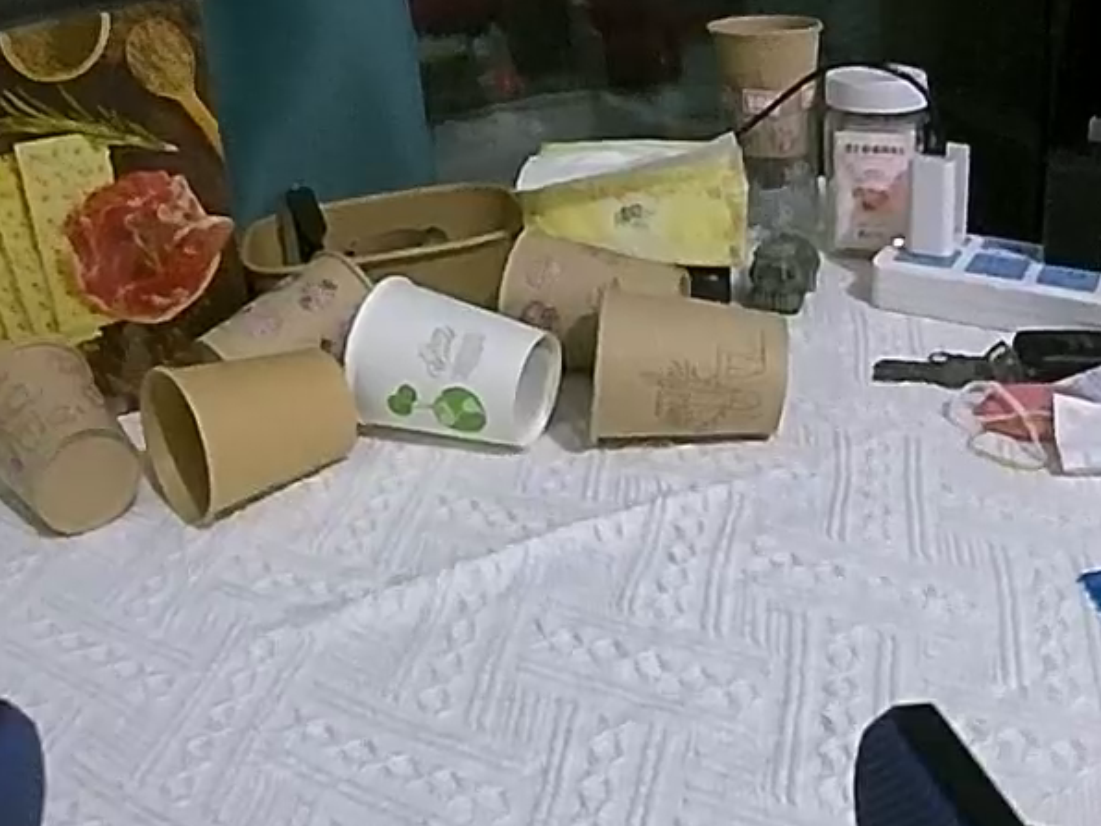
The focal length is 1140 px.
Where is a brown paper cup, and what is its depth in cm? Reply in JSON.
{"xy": [235, 429], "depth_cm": 47.4}
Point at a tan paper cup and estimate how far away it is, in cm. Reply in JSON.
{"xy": [39, 429], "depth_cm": 48.3}
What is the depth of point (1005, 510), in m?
0.426
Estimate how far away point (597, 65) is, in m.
1.129
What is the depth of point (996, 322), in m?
0.564
